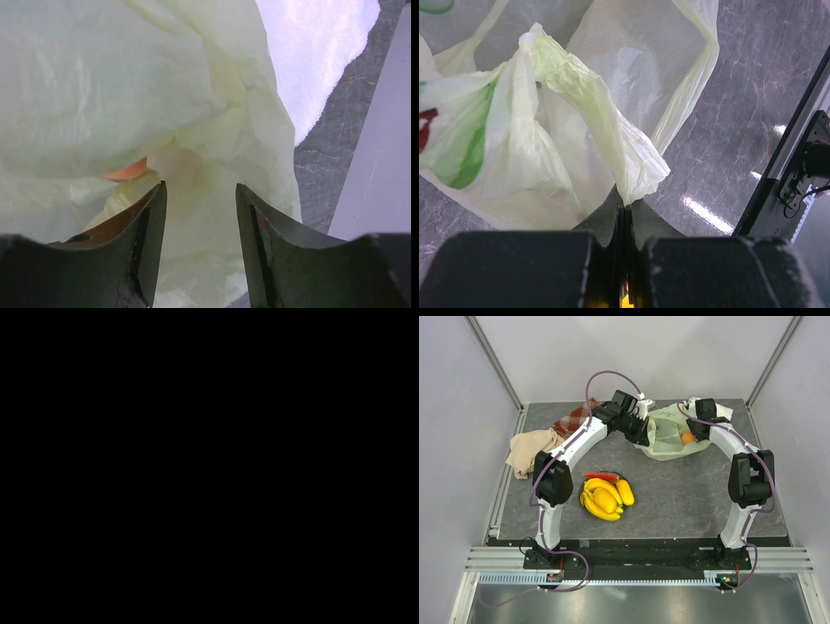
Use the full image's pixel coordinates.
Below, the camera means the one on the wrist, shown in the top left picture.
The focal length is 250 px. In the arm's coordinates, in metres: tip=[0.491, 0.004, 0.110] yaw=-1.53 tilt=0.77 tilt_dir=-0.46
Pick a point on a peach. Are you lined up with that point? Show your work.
Peach: at (125, 172)
Spot straight below the gripper: (176, 171)
Error right in the picture ≈ -0.035 m
Error up in the picture ≈ 0.001 m
Picture right, in the arm's axes = (cos(yaw), sin(yaw)) = (cos(-1.53), sin(-1.53)) = (0.041, -0.999)
Picture up, in the arm's axes = (-sin(yaw), cos(yaw)) = (0.999, 0.041)
Move = error right × picture right + error up × picture up = -0.035 × (0.041, -0.999) + 0.001 × (0.999, 0.041) = (0.000, 0.035) m
Target = tip + move = (0.491, 0.004) + (0.000, 0.035) = (0.491, 0.039) m
Distance to move = √(0.000² + 0.035²) = 0.035 m
Lined up (within 0.02 m)? 0.035 ≥ 0.02, so no
